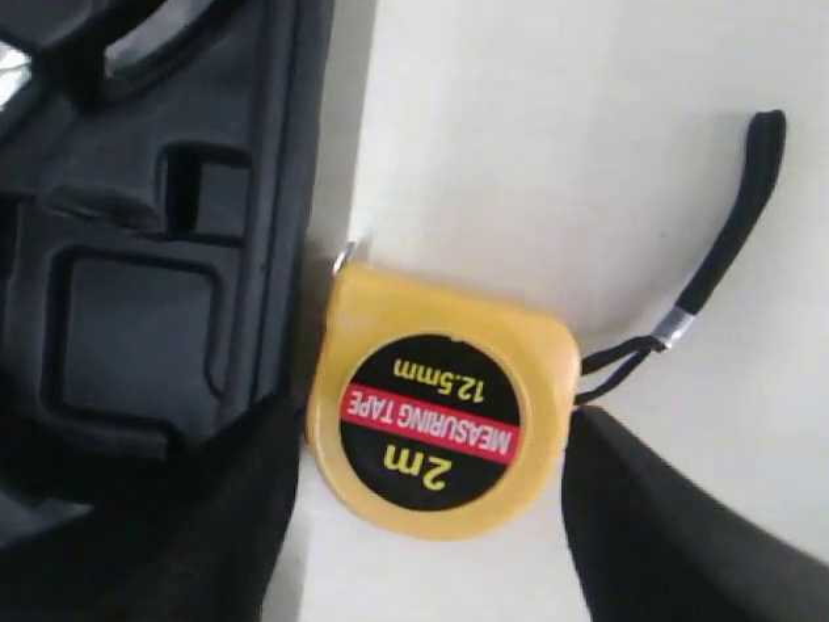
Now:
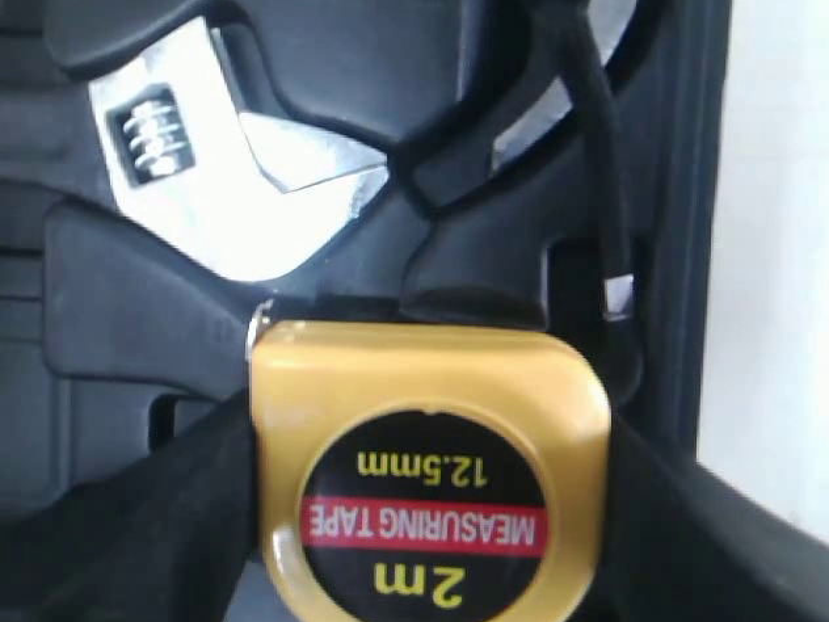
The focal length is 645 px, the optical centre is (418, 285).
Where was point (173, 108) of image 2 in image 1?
out of view
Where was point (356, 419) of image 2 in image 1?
moved
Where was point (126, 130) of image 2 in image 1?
out of view
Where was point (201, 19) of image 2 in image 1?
out of view
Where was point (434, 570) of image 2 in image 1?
moved
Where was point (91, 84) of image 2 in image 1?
out of view
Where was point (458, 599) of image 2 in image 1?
moved
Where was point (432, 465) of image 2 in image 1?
moved
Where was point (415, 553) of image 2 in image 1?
moved
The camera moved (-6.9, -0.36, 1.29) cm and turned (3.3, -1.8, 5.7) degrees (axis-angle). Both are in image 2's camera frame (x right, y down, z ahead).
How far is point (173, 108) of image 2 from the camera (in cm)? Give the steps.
Match in image 1: out of view, so can't triangulate
Depth: about 11.4 cm
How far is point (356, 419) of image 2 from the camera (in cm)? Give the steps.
Match in image 1: it moved, so can't triangulate
Depth: about 9.7 cm
